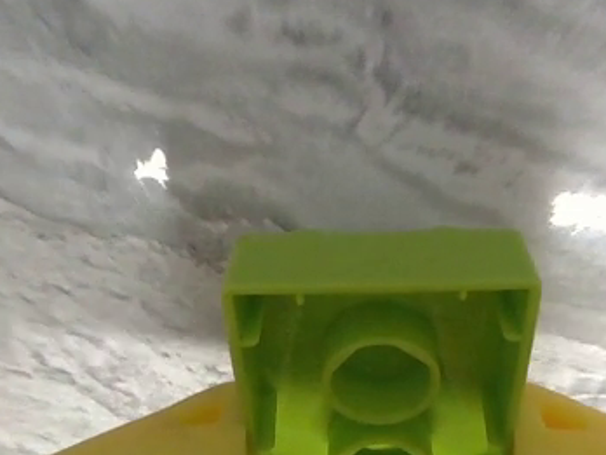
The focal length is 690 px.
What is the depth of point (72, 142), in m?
0.088
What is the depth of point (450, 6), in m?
0.080
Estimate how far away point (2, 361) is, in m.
0.105
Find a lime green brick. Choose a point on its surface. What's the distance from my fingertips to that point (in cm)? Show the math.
Where the fingertips would meet: pixel (378, 427), depth ≈ 9.3 cm
Lime green brick: pixel (382, 344), depth ≈ 7.6 cm
Forward = object depth − fingertip depth = 7.6 − 9.3 = -1.7 cm
Right of the fingertips ≈ 0.0 cm
Down from the fingertips ≈ -1.6 cm
Distance = √(forward² + right² + down²) = √((-1.7)² + 0.0² + (-1.6)²) = 2.3 cm
